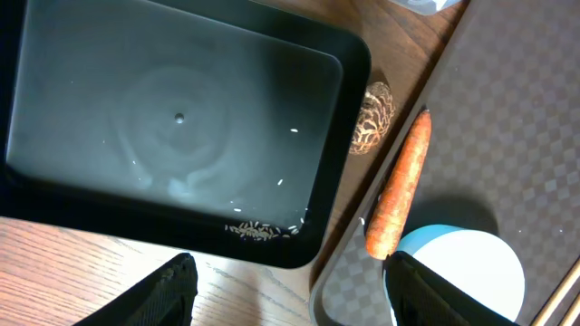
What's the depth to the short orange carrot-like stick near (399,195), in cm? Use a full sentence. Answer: The camera sees the short orange carrot-like stick near (399,195) at a depth of 25.4 centimeters.
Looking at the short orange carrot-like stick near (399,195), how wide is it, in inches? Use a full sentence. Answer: For the short orange carrot-like stick near (399,195), the width is 1.0 inches.
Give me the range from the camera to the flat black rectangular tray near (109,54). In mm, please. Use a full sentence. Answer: In camera coordinates, the flat black rectangular tray near (109,54) has a depth of 230 millimeters.
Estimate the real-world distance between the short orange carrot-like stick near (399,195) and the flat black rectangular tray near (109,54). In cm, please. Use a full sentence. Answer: The distance from the short orange carrot-like stick near (399,195) to the flat black rectangular tray near (109,54) is 26.4 centimeters.
